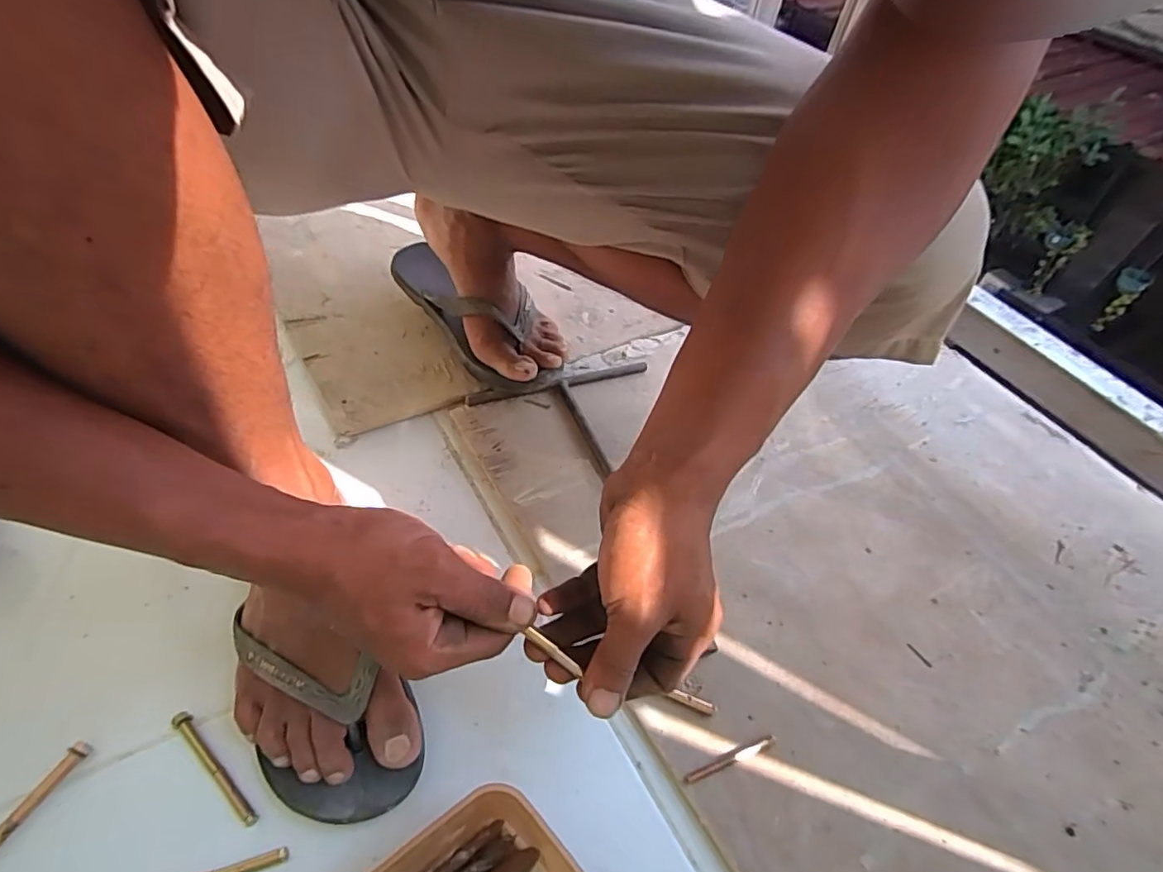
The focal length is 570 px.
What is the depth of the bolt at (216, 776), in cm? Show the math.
Endpoints: (176, 714), (255, 823)
True size ≈ 8.7 cm
Apparent size = √((255 − 176)² + (823 − 714)²) = 135 px
Distance from the camera = focal length × true size ÷ apparent size = 570 × 8.7 ÷ 135 = 36.7 cm
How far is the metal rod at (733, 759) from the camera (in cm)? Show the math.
Endpoints: (682, 781), (773, 738)
True size ≈ 6.8 cm
Apparent size = √((773 − 682)² + (781 − 738)²) = 101 px
Distance from the camera = focal length × true size ÷ apparent size = 570 × 6.8 ÷ 101 = 38.4 cm
